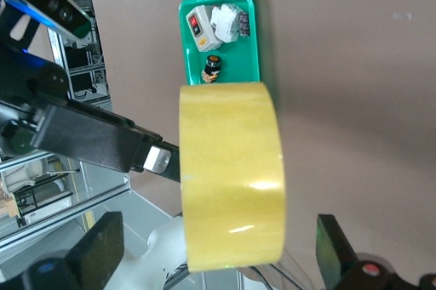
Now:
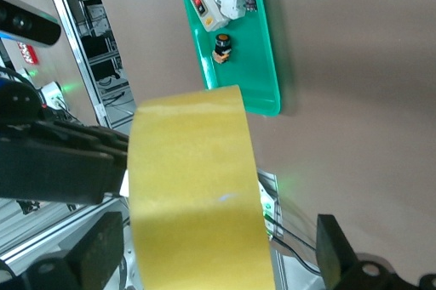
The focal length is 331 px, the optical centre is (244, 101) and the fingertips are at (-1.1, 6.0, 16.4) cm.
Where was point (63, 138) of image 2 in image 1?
[98, 114]
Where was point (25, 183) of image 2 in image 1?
[73, 143]
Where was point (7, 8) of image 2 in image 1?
[59, 0]
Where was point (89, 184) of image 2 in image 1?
[123, 154]
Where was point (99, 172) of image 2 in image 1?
[132, 144]
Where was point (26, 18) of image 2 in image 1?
[69, 11]
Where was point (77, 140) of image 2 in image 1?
[111, 117]
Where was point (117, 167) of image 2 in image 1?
[144, 142]
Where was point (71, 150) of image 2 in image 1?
[109, 123]
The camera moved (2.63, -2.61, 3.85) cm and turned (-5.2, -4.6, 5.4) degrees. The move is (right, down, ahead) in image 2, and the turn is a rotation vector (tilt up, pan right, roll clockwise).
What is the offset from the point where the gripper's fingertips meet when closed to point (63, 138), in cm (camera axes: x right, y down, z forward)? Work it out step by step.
In image 1: (98, 114)
Lens distortion: small
With the camera's turn undone = (98, 114) rotated by (5.2, 4.6, -5.4) degrees = (129, 96)
Disparity in x = 129 − 63 = 66 px
Pixels from centre = 129 − 244 = -115 px
Depth = (focal length × move right − pixels from centre × move ahead) ÷ disparity = (331 × 2.63 − (-115) × 3.85) ÷ 66 = (870.53 − (-442.75)) ÷ 66 = 1313.28 ÷ 66 = 19.9 cm
Right of the camera ≈ -11.1 cm
Down from the camera ≈ 2.2 cm
From the fingertips = (right, down, depth) − fingertips = (-11.1, 2.2, 19.9) − (-1.1, 6.0, 16.4) = (-10.0, -3.8, 3.5) cm
Between the fingers? no
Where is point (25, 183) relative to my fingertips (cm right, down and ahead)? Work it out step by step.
In image 1: (73, 143)
Lens distortion: small
With the camera's turn undone = (73, 143) rotated by (5.2, 4.6, -5.4) degrees = (110, 126)
Disparity in x = 110 − 25 = 85 px
Pixels from centre = 110 − 244 = -134 px
Depth = (focal length × move right − pixels from centre × move ahead) ÷ disparity = (331 × 2.63 − (-134) × 3.85) ÷ 85 = (870.53 − (-515.9)) ÷ 85 = 1386.43 ÷ 85 = 16.3 cm
Right of the camera ≈ -10.9 cm
Down from the camera ≈ 4.1 cm
From the fingertips = (right, down, depth) − fingertips = (-10.9, 4.1, 16.3) − (-1.1, 6.0, 16.4) = (-9.8, -1.9, -0.1) cm
Between the fingers? no
